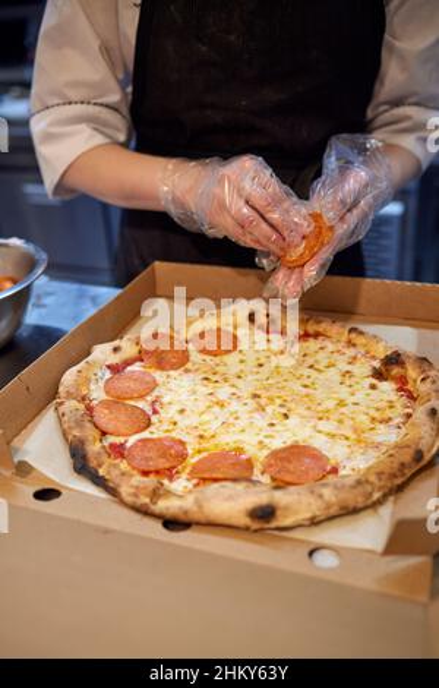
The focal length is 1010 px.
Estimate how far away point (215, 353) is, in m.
1.01
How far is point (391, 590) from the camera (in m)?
0.70
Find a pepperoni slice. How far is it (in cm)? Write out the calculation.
Position in the image: (296, 464)
Endpoints: (265, 464), (328, 464)
Size in pixels = 328 − 265 = 63 px
Actual size ≈ 5.2 cm
Depth = focal length × actual size ÷ size in pixels = 1010 × 5.2 ÷ 63 = 83.4 cm
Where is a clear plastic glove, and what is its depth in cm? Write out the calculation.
Position in the image: (340, 207)
Endpoints: (291, 297), (375, 139)
Size in pixels = √((375 − 291)² + (297 − 139)²) = 179 px
Actual size ≈ 17.5 cm
Depth = focal length × actual size ÷ size in pixels = 1010 × 17.5 ÷ 179 = 98.7 cm
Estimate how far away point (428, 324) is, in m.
1.05
